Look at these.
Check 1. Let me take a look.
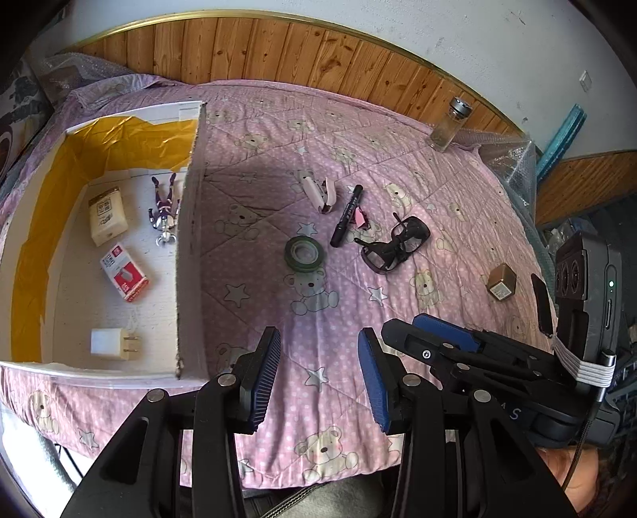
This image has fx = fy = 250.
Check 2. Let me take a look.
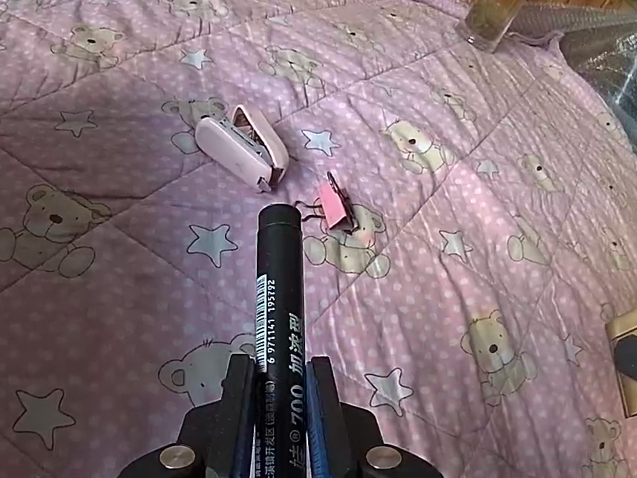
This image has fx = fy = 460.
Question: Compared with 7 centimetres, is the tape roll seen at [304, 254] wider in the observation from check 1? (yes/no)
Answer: No

